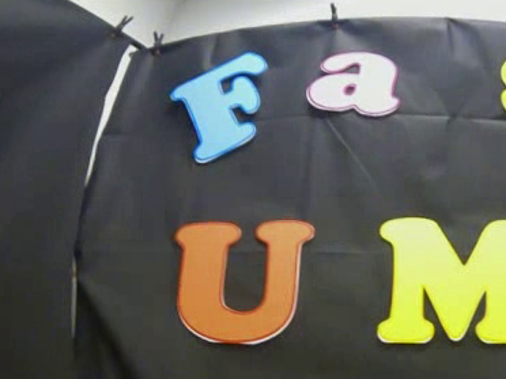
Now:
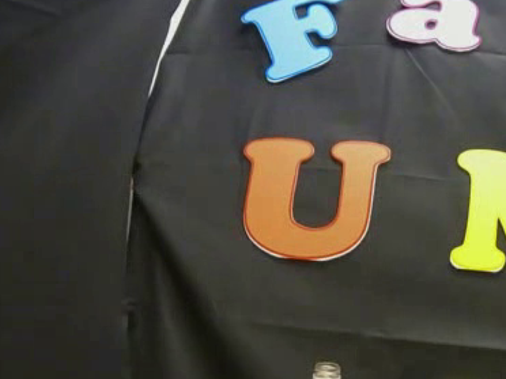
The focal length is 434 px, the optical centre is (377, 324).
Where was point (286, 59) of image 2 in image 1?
[213, 137]
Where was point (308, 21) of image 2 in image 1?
[232, 95]
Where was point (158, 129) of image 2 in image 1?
[97, 215]
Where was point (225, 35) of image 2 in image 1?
[156, 114]
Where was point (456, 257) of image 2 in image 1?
[383, 331]
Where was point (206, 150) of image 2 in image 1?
[141, 236]
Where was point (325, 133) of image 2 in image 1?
[251, 214]
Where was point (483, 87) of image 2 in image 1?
[402, 152]
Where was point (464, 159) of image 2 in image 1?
[386, 230]
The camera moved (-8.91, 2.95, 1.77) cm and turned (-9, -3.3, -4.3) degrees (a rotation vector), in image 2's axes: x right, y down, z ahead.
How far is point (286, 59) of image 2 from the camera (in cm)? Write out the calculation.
In image 1: (213, 137)
Lens distortion: too large to triangulate
Depth ≈ 79.5 cm
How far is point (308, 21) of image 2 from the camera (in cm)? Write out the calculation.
In image 1: (232, 95)
Lens distortion: too large to triangulate
Depth ≈ 77.6 cm
